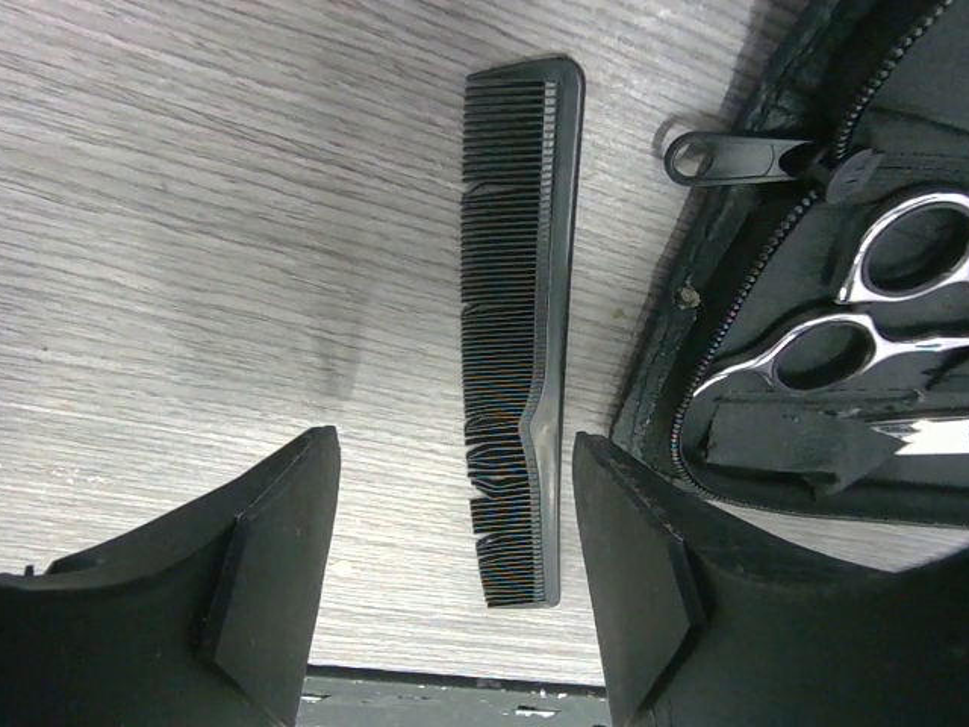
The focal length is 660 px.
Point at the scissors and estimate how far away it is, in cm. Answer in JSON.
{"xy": [859, 291], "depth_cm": 13.5}
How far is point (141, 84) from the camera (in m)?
0.107
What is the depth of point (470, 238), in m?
0.132
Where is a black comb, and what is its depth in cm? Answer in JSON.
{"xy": [524, 97], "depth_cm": 11.5}
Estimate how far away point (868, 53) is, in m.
0.098
